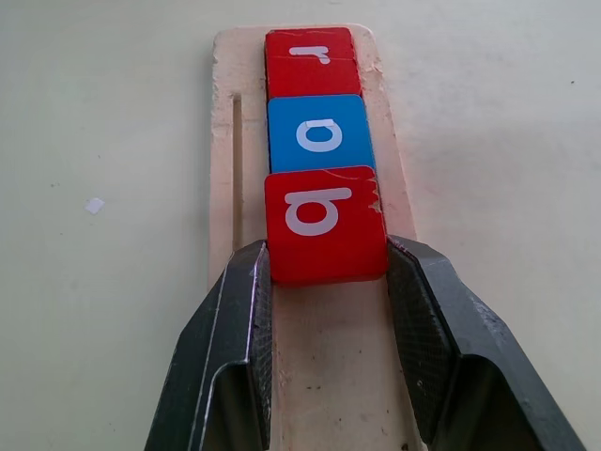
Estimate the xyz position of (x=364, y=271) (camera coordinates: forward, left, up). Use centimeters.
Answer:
(9.0, -1.7, -1.1)

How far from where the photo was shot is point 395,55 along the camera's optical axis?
0.14 metres

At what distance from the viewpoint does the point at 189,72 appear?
141 millimetres

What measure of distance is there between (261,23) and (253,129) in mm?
57

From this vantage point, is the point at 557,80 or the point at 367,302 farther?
the point at 557,80

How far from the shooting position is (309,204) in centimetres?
9.7

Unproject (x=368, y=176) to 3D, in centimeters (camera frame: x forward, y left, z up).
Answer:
(9.9, -1.9, 1.3)

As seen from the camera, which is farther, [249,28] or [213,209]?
[249,28]

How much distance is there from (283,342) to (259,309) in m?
0.03

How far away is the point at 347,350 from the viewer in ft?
0.32

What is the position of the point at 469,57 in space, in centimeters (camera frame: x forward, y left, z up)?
(14.3, -6.7, 6.5)

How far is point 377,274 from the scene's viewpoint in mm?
91

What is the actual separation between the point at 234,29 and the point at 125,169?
0.224 ft

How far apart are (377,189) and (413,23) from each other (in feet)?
0.30

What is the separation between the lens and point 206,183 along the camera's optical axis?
123mm

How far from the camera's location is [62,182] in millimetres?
124

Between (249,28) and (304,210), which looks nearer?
(304,210)

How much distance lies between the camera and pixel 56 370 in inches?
3.97

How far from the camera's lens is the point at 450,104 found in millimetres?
134

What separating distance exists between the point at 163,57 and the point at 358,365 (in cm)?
13.2

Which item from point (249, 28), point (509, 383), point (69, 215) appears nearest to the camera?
point (509, 383)

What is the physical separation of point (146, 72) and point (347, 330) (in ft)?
0.39

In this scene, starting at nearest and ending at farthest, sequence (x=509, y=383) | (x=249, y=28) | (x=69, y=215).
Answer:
(x=509, y=383)
(x=69, y=215)
(x=249, y=28)
